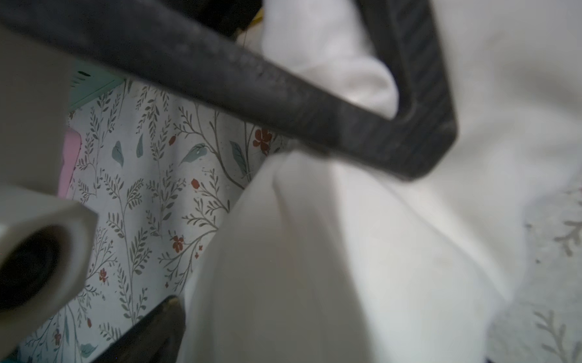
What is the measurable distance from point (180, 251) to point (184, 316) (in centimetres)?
8.8

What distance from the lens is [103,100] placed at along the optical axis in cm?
25.4

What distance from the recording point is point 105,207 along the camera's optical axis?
0.754ft

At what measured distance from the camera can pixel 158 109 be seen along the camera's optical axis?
208 mm

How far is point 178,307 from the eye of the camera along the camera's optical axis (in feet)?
0.30

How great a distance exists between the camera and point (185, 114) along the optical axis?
191 millimetres

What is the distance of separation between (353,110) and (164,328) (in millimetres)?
96

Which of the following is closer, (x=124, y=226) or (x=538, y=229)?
(x=538, y=229)

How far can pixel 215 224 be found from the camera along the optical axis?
0.530 feet

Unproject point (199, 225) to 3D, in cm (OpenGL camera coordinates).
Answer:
(-7.2, -3.2, -16.9)

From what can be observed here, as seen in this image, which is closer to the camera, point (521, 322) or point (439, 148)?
point (439, 148)

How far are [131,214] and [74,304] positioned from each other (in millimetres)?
130

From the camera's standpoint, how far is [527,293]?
0.09m

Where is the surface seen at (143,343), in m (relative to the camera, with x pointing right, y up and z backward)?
(-0.048, -0.049, -0.070)

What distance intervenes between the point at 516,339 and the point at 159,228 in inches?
9.01

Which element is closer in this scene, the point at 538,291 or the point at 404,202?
the point at 404,202

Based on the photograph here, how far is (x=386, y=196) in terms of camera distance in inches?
2.06
